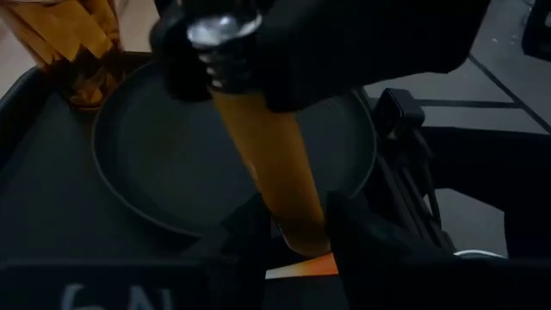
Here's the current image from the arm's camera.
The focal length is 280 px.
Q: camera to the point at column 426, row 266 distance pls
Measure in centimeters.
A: I'd say 5.1 centimeters.
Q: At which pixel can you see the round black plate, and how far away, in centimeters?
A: column 172, row 155, 26.5 centimeters
